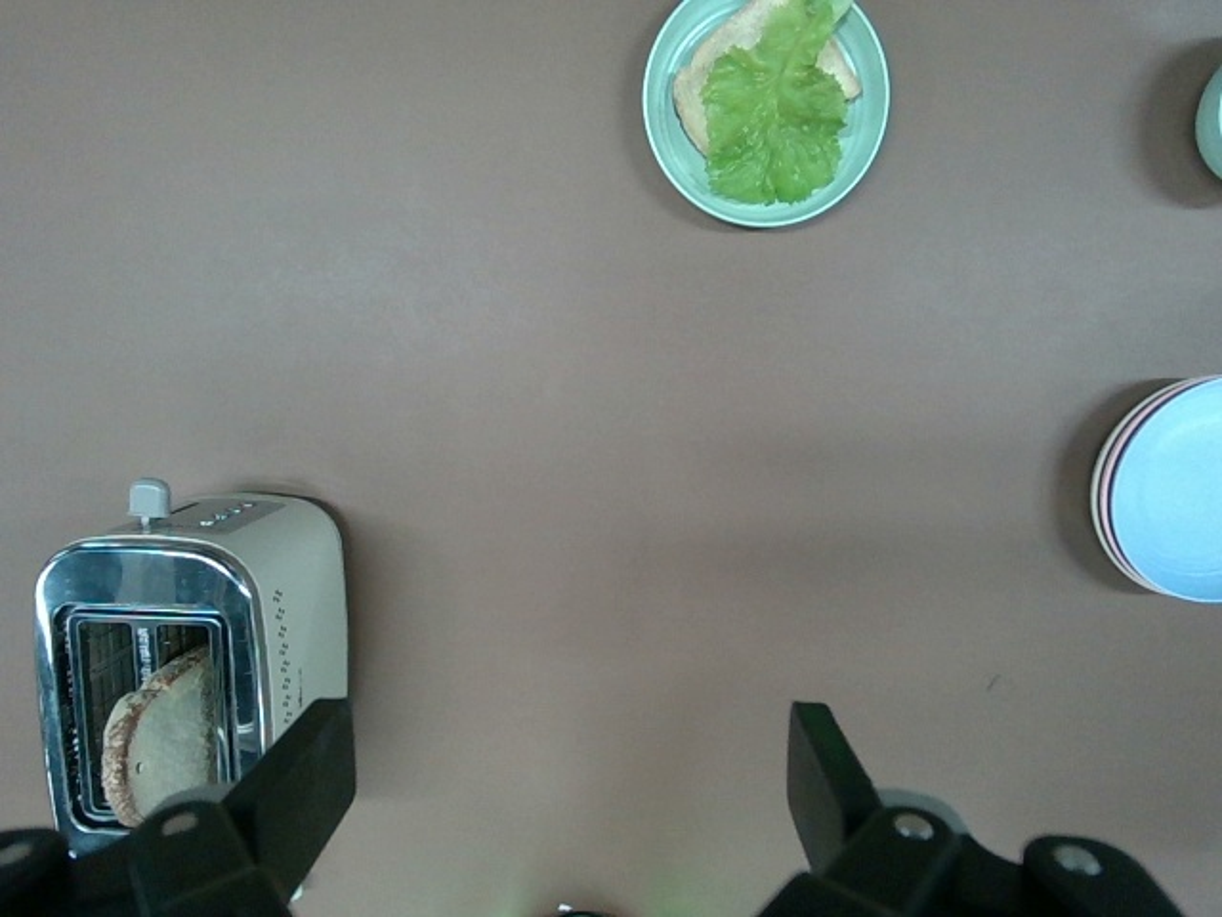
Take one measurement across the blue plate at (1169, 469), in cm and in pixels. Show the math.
Physical size ~ 16.9 cm
Opposite edges: (1166, 404), (1166, 593)
Size in pixels = 593 - 404 = 189 px
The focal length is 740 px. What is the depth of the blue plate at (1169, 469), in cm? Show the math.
Distance from the camera = focal length * physical size / size in pixels = 740 * 16.9 / 189 = 66.2 cm
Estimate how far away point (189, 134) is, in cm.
60.6
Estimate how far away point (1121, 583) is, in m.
0.683
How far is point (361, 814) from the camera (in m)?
0.701
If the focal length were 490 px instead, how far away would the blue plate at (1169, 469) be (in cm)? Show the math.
Distance from the camera = focal length * physical size / size in pixels = 490 * 16.9 / 189 = 43.8 cm
